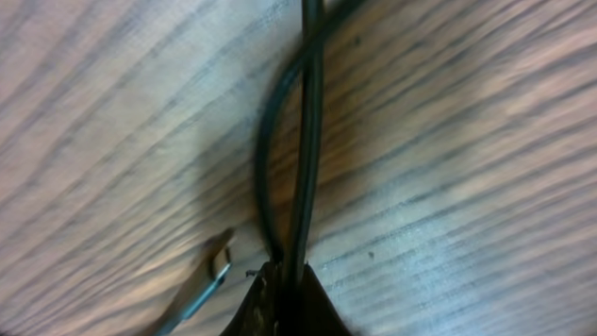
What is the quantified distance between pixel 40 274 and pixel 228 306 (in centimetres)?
7.1

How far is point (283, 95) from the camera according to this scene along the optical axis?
0.09m

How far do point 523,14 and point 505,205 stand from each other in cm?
5.4

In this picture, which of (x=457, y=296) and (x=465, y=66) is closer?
(x=465, y=66)

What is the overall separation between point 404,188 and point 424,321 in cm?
5.4

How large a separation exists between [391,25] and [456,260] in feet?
0.25

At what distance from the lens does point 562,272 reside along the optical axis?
0.10m

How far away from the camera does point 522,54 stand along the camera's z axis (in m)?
0.08

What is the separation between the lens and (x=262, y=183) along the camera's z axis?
9.5 centimetres

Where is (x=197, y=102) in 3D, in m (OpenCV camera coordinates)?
(-0.029, -0.019, 0.087)

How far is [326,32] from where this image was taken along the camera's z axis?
0.08 metres

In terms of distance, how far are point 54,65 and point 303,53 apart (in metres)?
0.07

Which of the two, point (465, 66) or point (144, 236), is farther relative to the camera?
point (144, 236)

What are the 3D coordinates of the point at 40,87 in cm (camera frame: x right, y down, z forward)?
(-7.6, -2.4, 8.8)

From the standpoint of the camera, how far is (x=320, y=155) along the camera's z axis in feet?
0.30

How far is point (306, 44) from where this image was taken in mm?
80

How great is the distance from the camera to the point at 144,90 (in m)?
0.09

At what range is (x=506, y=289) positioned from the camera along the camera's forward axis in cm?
10.5

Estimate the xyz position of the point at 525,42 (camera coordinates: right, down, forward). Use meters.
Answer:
(0.059, -0.032, 0.079)

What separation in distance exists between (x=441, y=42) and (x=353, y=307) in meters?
0.09

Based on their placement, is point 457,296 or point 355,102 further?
point 457,296
